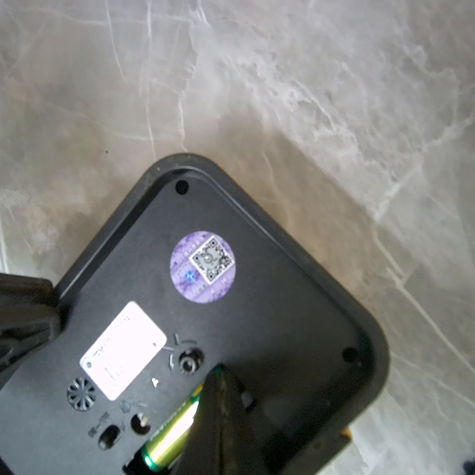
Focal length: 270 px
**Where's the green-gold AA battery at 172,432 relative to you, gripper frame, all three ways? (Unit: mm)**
Left: 17mm, down: 16mm, back: 5mm.

